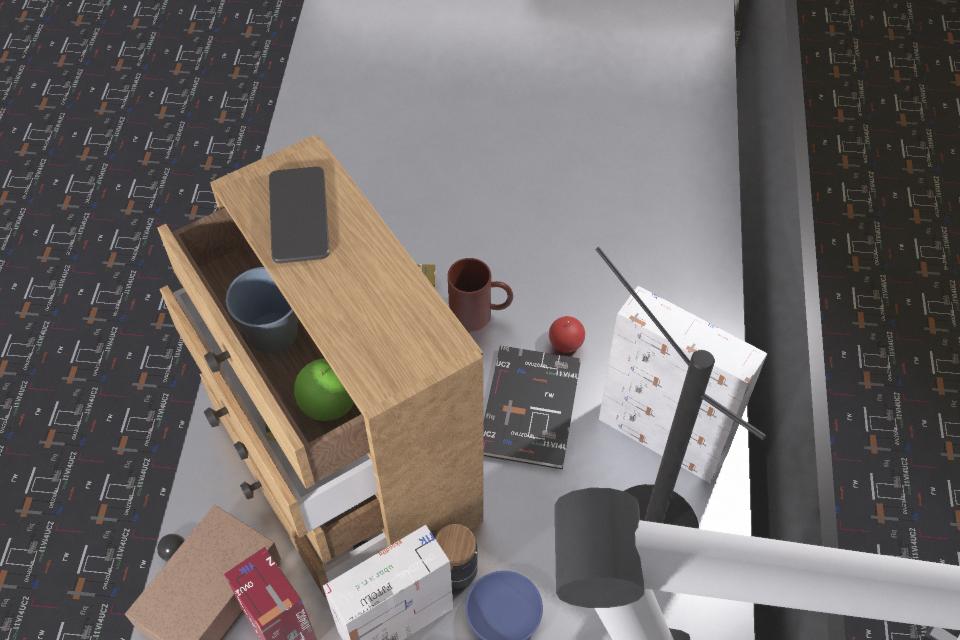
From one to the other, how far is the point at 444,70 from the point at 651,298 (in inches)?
34.36

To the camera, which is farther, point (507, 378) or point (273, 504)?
point (507, 378)

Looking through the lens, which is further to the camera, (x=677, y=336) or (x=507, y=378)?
(x=507, y=378)

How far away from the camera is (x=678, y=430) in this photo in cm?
142.5

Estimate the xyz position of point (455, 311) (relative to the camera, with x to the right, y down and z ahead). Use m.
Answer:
(-0.040, -0.014, 1.880)

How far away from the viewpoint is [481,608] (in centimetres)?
164.6

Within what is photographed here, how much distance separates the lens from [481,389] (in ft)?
4.557

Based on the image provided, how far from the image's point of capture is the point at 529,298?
1.951 meters

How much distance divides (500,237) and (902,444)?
130.3 centimetres

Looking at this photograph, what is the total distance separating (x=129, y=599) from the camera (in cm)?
254.7

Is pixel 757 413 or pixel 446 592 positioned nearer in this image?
pixel 446 592

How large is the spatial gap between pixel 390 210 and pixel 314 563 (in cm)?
72.6

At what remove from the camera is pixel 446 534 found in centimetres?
160.7

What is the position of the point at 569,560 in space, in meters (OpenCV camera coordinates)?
(0.082, 0.219, 1.039)

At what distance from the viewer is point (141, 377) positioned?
112.76 inches

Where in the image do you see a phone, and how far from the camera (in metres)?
[298,215], 1.436 metres

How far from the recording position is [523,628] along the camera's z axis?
162.8cm

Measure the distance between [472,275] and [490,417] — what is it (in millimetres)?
246
